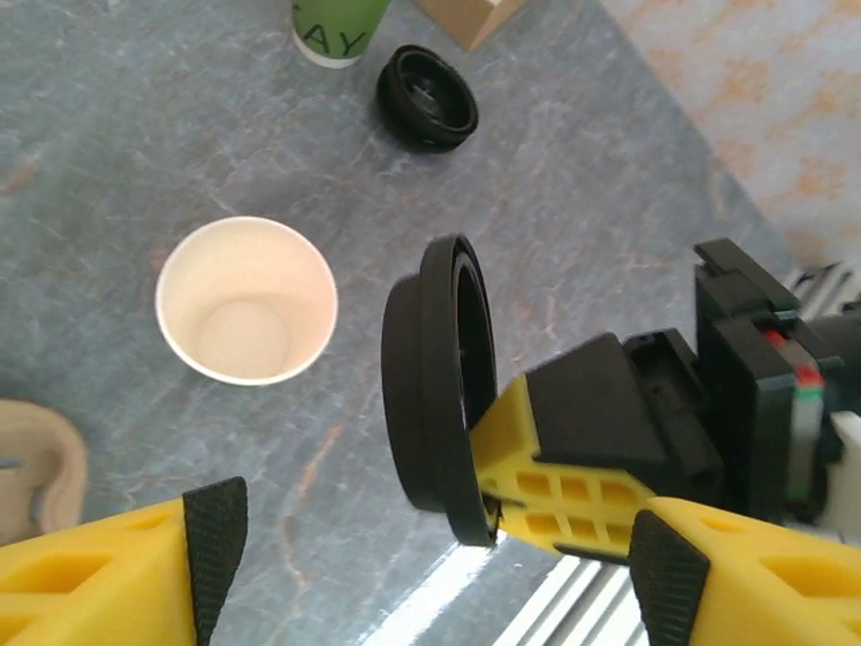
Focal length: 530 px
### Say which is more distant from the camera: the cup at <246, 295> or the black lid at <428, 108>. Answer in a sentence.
The black lid, it's more distant.

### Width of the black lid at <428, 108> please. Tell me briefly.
Maybe 8 centimetres.

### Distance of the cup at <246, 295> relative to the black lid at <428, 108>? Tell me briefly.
About 23 centimetres apart.

